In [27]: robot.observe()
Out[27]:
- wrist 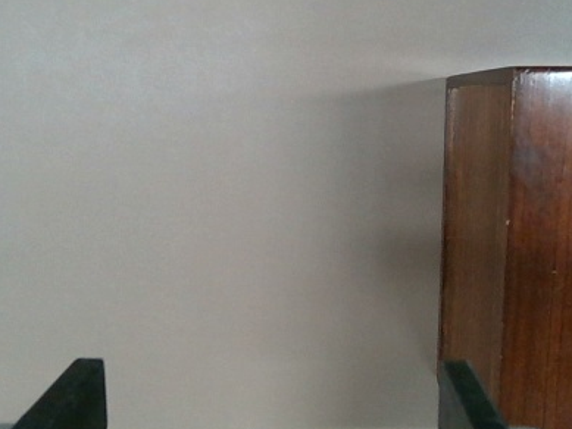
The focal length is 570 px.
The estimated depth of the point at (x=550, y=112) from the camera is forty centimetres.
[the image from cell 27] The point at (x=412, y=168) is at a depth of sixty-two centimetres.
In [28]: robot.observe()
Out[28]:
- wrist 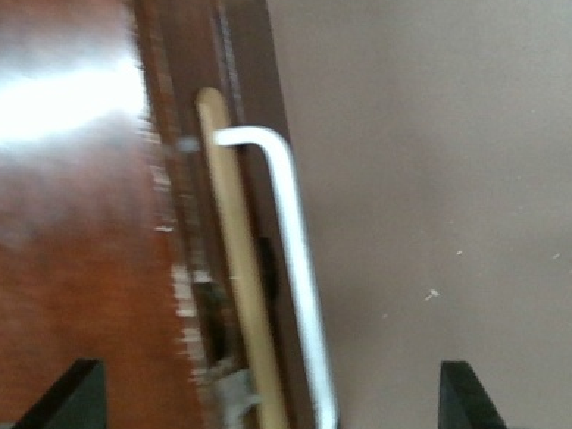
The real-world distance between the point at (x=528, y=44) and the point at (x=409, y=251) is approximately seventeen centimetres.
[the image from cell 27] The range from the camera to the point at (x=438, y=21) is fifty-nine centimetres.
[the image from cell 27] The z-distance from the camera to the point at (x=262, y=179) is sixty-three centimetres.
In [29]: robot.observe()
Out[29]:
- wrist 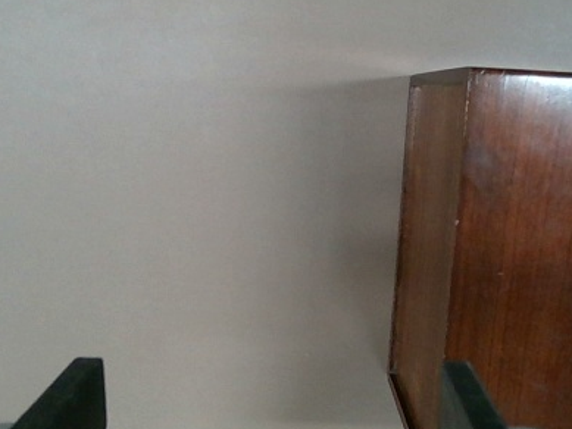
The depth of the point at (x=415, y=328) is fifty-four centimetres.
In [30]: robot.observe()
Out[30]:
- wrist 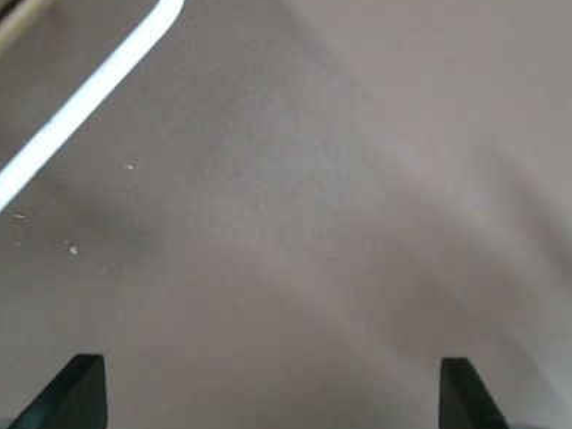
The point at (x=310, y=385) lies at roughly thirty-eight centimetres from the camera.
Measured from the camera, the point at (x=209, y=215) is thirty-four centimetres away.
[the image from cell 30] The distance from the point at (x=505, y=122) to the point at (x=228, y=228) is twenty-one centimetres.
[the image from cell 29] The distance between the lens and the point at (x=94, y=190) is sixty-four centimetres.
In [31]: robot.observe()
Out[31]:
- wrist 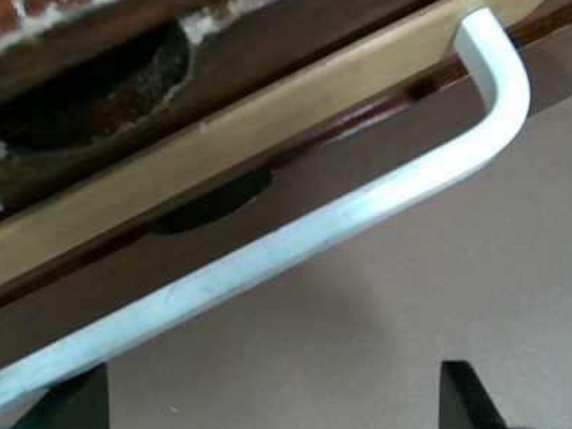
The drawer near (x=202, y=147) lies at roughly thirteen centimetres from the camera.
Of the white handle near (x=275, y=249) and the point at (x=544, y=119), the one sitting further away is the point at (x=544, y=119).
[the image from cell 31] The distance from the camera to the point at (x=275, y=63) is eleven centimetres.
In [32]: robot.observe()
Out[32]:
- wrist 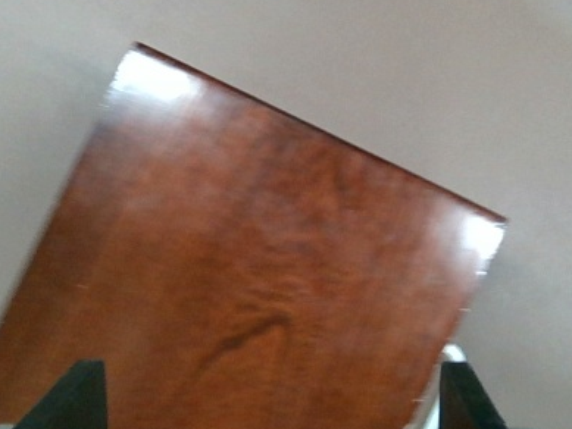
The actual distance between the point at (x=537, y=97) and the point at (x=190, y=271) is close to forty centimetres.
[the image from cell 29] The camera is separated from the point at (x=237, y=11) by fifty-nine centimetres.
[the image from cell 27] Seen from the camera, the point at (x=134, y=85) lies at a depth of sixty-two centimetres.
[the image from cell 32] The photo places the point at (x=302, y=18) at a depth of fifty-six centimetres.
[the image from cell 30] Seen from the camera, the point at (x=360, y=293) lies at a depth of thirty-eight centimetres.
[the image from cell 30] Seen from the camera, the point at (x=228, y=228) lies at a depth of thirty-four centimetres.
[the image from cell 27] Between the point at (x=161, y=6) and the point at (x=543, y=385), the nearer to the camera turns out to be the point at (x=543, y=385).
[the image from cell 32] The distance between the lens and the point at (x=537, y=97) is fifty-six centimetres.
